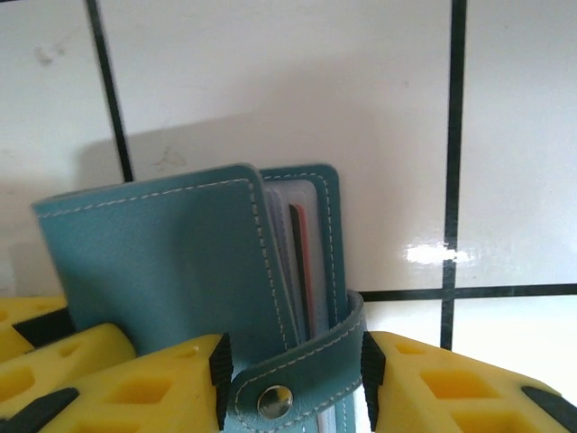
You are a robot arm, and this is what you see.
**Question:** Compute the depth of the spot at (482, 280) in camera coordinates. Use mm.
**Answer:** 112

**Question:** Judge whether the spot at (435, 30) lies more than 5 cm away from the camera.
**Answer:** Yes.

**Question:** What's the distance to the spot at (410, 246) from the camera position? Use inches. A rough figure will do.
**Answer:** 4

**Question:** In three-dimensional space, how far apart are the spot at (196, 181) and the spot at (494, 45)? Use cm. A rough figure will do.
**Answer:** 9

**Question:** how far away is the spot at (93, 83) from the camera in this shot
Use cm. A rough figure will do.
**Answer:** 11

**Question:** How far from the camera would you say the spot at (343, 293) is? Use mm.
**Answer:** 112

